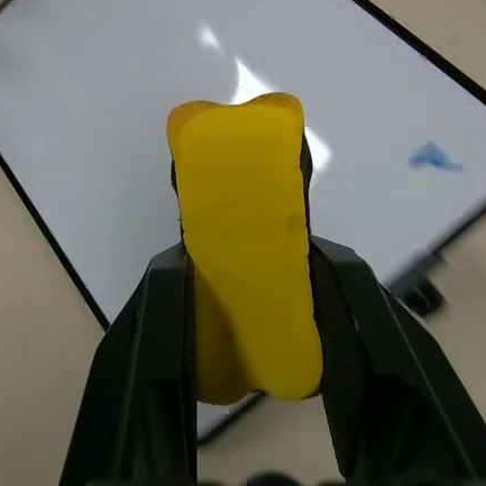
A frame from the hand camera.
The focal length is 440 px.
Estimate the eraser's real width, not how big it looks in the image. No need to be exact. 2 centimetres
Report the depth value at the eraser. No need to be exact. 9 centimetres
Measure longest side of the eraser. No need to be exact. 6 centimetres
